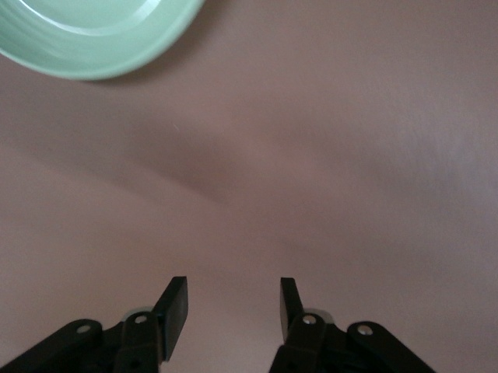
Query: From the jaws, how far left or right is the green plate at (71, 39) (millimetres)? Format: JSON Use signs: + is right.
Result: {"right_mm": -113}
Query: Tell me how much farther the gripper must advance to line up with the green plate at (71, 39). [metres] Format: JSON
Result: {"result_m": 0.056}
